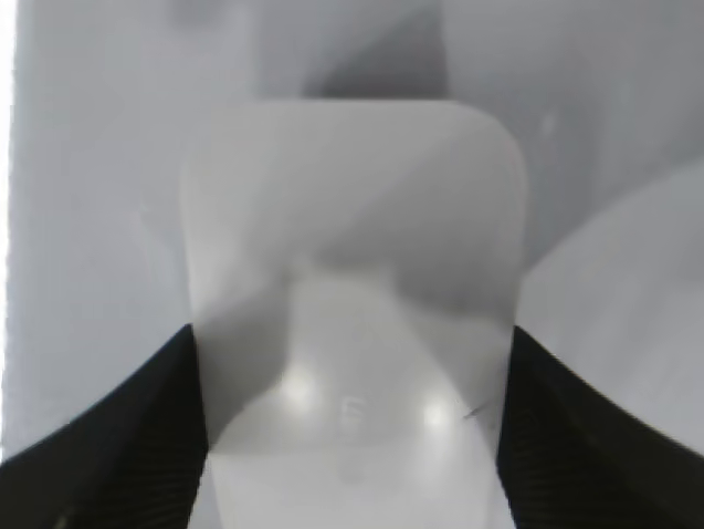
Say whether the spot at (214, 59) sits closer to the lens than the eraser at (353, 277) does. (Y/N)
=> N
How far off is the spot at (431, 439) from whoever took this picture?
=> approximately 0.111 meters
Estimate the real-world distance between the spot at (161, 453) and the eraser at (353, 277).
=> approximately 0.043 meters
